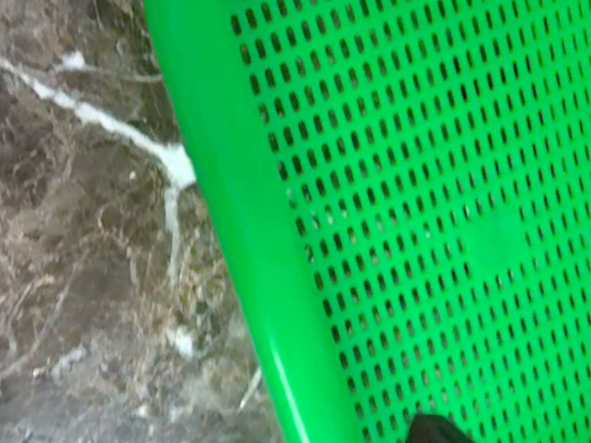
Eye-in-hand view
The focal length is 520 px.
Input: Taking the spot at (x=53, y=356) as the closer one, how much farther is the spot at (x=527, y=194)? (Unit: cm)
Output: 7.2
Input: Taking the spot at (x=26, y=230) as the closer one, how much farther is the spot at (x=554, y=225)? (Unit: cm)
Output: 9.6
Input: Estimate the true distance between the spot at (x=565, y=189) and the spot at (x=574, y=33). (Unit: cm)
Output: 6.5
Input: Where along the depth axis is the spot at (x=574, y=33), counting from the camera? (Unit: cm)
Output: 26.2
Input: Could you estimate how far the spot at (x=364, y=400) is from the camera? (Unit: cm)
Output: 25.2
